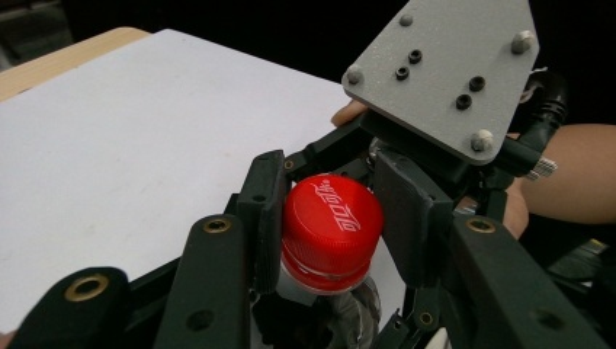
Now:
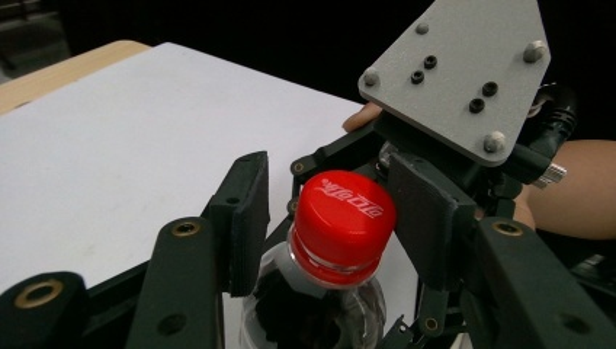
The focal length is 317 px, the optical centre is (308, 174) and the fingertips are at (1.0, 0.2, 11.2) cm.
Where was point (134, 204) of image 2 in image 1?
[133, 186]
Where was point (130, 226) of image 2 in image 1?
[128, 207]
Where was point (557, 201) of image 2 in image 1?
[551, 186]
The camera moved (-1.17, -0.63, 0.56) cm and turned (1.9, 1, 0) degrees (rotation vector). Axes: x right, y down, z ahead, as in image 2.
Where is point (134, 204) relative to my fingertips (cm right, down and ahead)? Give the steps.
In image 1: (133, 186)
Lens distortion: small, but the parallax is too slight for a reliable depth
Depth by eye ≈ 30.6 cm
Right of the camera ≈ -17.0 cm
Down from the camera ≈ 2.9 cm
From the fingertips = (right, down, depth) − fingertips = (-17.0, 2.9, 30.6) − (1.0, 0.2, 11.2) = (-18.0, 2.7, 19.4) cm
Would the fingertips close on that exact spot? no
